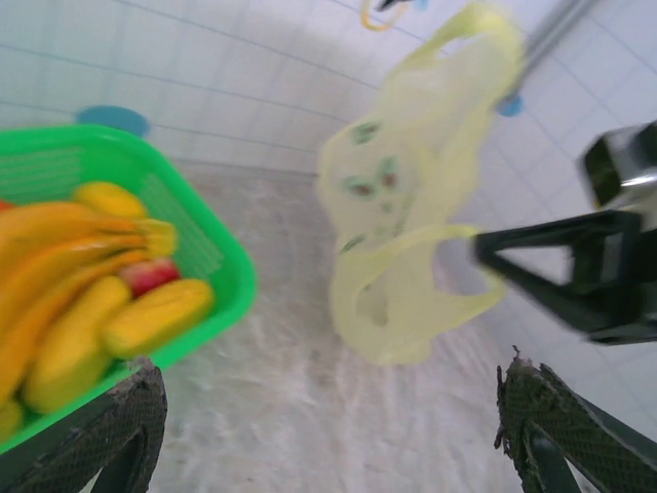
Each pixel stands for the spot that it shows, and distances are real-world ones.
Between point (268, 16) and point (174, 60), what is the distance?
0.429ft

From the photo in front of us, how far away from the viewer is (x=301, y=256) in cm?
61.0

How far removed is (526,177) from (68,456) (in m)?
0.826

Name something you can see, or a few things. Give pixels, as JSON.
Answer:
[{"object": "plastic bag", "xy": [411, 226]}]

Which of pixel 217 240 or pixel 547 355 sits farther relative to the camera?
pixel 547 355

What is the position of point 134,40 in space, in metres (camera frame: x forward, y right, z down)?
(0.463, -0.224, -0.242)

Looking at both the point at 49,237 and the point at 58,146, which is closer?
the point at 49,237

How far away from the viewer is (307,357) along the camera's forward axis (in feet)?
1.653

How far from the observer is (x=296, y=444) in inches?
16.85

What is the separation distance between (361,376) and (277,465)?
0.543 ft

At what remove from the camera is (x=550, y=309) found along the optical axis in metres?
0.229

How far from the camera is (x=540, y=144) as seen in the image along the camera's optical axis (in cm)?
73.6

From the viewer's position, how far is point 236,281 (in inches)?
16.13

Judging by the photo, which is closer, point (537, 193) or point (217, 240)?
point (217, 240)

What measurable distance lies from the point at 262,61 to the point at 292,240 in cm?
25.8

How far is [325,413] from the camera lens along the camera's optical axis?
469 millimetres

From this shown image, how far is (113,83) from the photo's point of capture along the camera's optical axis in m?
0.494

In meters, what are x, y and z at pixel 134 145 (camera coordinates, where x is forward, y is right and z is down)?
(0.440, -0.212, -0.113)
